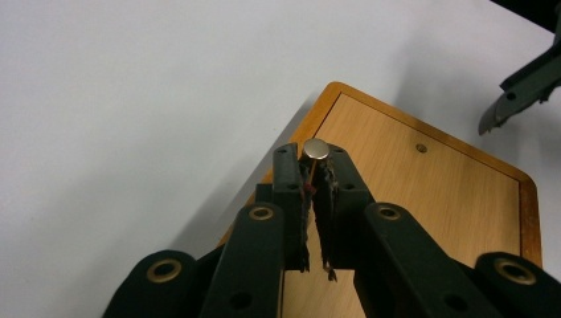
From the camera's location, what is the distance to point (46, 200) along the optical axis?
116 millimetres

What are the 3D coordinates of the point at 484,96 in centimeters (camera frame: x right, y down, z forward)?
(16.3, -5.0, 22.7)

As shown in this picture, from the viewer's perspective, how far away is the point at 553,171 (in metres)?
0.198

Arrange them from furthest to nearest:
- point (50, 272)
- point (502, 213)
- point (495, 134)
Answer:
1. point (495, 134)
2. point (502, 213)
3. point (50, 272)

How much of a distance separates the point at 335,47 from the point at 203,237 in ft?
0.550

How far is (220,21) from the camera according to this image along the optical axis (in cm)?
20.0

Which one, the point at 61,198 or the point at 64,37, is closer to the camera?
the point at 61,198

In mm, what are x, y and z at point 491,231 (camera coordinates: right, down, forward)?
(91, 31, 123)

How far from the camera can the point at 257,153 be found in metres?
0.151

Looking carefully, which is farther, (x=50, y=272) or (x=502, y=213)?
(x=502, y=213)

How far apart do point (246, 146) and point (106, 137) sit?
6.7cm

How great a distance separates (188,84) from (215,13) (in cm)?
7.2

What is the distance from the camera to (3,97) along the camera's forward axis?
134 mm

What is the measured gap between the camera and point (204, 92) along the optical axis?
0.538ft

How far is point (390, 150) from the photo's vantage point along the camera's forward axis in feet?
0.479

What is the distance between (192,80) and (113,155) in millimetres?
62

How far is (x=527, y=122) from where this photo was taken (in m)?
0.221
